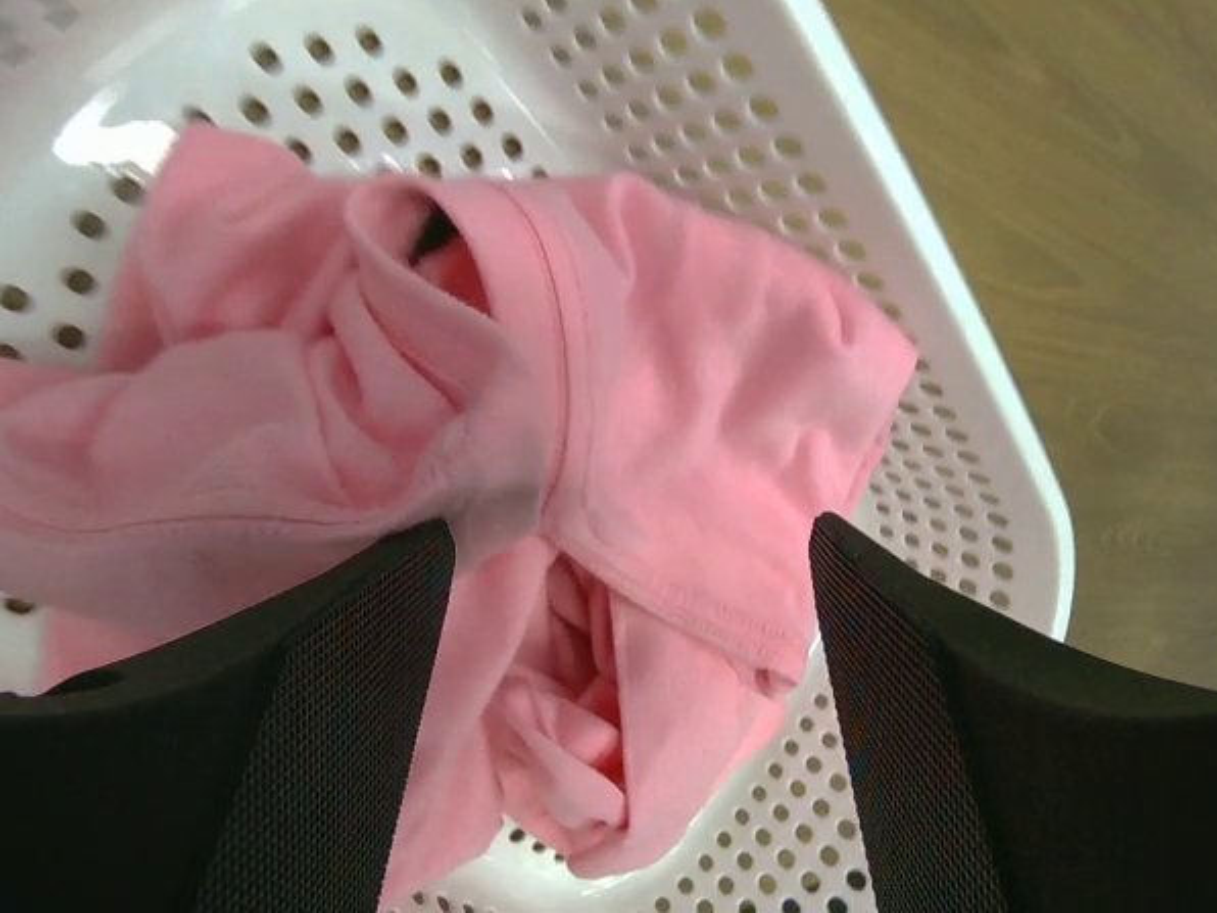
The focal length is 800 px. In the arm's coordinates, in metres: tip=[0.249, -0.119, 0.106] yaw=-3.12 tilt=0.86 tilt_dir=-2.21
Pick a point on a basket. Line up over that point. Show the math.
Basket: pixel (678, 56)
Going straight down, the gripper lands at: (545, 478)
Gap right in the image ≈ 0.042 m
Gap up in the image ≈ 0.091 m
Image right, in the arm's axes = (cos(yaw), sin(yaw)) = (cos(-3.12), sin(-3.12)) = (-1.000, -0.022)
Image up, in the arm's axes = (-sin(yaw), cos(yaw)) = (0.022, -1.000)
Move = gap right · image right + gap up · image up = 0.042 · (-1.000, -0.022) + 0.091 · (0.022, -1.000) = (-0.040, -0.092) m
Target = tip + move = (0.249, -0.119) + (-0.040, -0.092) = (0.209, -0.211) m
Length of the move = √((-0.040)² + (-0.092)²) = 0.100 m
Lined up before the move (within 0.02 m)? 0.100 ≥ 0.02, so no
